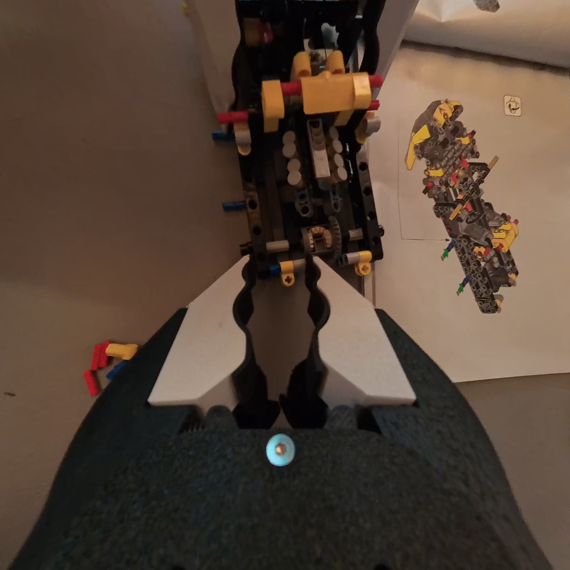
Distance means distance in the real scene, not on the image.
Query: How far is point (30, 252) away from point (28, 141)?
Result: 69 mm
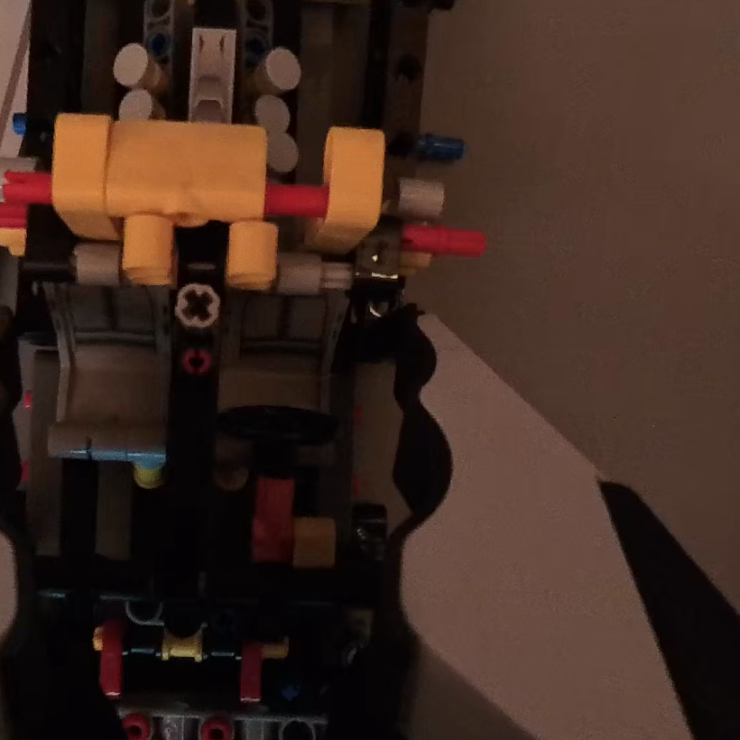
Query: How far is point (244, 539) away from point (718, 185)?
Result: 139 mm
